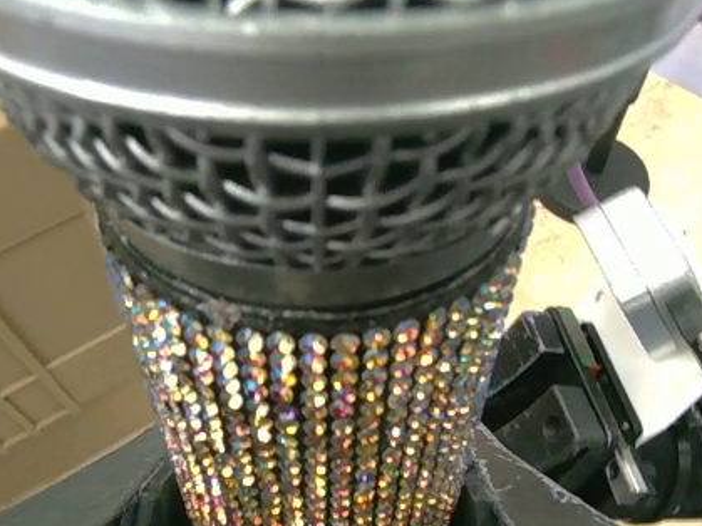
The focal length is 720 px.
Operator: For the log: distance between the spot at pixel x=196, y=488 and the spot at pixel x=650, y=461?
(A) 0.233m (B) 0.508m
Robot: (A)
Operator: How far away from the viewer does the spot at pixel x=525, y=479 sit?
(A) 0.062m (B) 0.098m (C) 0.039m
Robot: (B)
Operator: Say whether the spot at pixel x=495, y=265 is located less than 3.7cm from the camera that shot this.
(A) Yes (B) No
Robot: (B)
